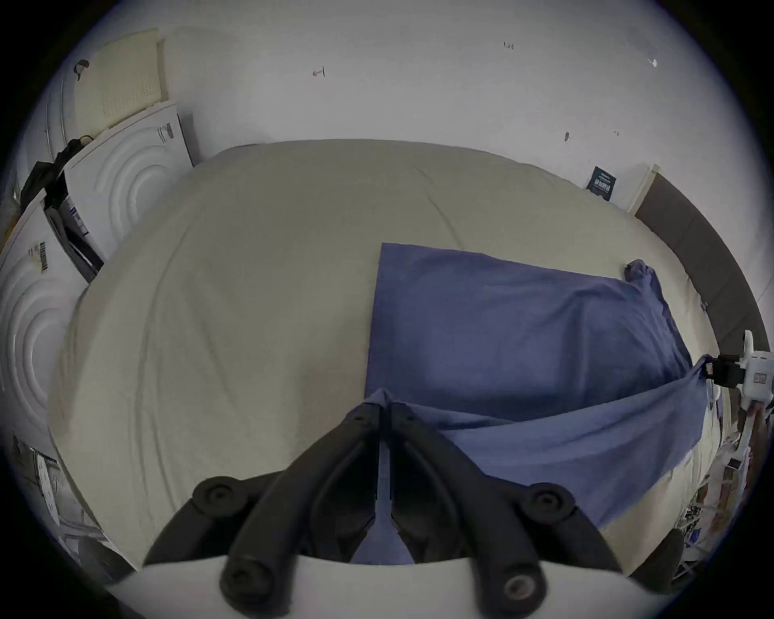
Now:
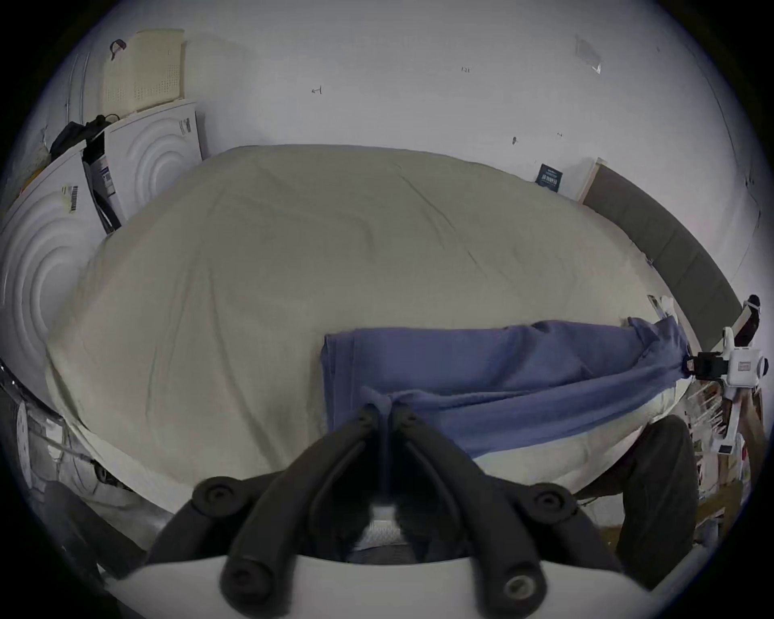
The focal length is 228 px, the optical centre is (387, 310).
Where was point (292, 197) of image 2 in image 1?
[253, 275]
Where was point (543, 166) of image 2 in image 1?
[596, 169]
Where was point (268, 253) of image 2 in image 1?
[212, 434]
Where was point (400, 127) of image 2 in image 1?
[427, 116]
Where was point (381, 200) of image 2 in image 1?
[396, 283]
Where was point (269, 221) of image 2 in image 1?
[213, 344]
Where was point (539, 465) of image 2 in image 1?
out of view
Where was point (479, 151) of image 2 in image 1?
[525, 148]
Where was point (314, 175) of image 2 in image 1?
[297, 212]
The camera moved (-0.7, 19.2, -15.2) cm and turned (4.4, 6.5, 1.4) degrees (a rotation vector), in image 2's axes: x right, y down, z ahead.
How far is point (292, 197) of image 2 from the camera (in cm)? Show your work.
Match in image 1: (253, 275)
Lens distortion: too large to triangulate
Estimated depth ≈ 37.2 cm
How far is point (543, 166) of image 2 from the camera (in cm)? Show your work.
Match in image 1: (596, 169)
Lens distortion: too large to triangulate
Estimated depth ≈ 91.8 cm
